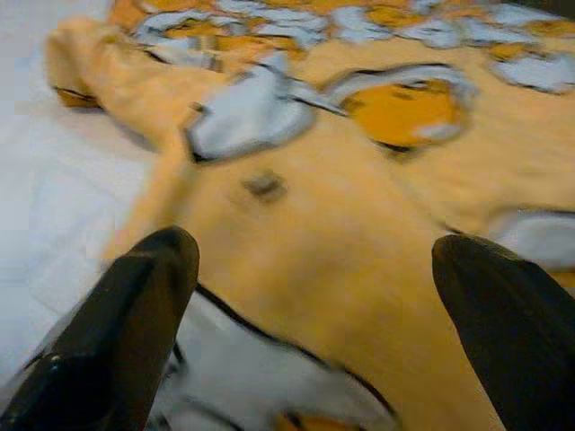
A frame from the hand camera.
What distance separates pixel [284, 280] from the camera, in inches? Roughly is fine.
That's 9 in.

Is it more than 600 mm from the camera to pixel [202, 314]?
No.

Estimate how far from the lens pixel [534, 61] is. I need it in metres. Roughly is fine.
0.52 m or so.

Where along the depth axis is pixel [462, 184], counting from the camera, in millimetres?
Estimated at 318 mm.

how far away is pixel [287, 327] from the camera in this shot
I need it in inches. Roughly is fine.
Around 9 in.

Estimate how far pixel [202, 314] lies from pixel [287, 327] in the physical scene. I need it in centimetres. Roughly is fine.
My estimate is 6 cm.

